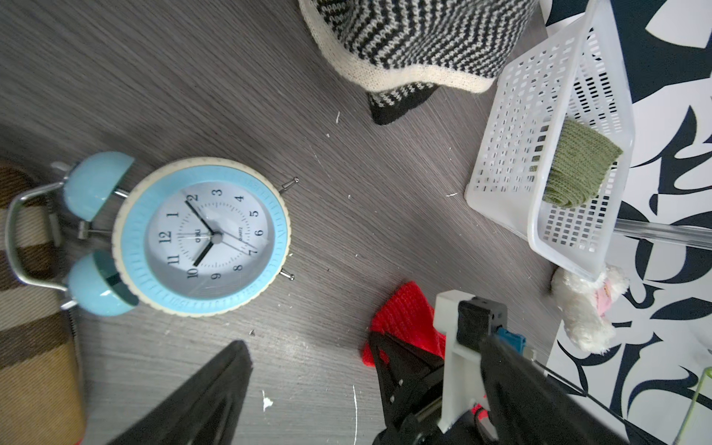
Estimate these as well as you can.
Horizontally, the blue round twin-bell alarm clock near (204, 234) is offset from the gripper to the left.
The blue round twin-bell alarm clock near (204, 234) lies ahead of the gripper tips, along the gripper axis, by 5.6cm.
